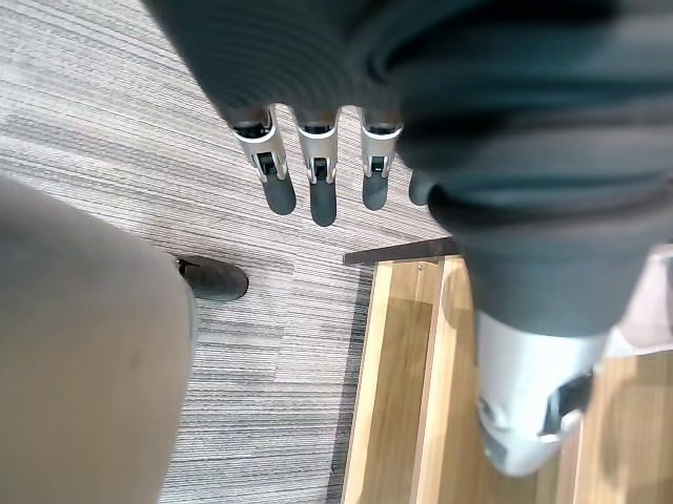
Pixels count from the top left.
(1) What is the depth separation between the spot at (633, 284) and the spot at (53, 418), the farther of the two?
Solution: Around 44mm, I think.
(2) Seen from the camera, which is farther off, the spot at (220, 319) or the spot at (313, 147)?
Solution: That would be the spot at (220, 319).
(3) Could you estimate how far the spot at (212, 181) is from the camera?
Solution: Depth: 521mm.
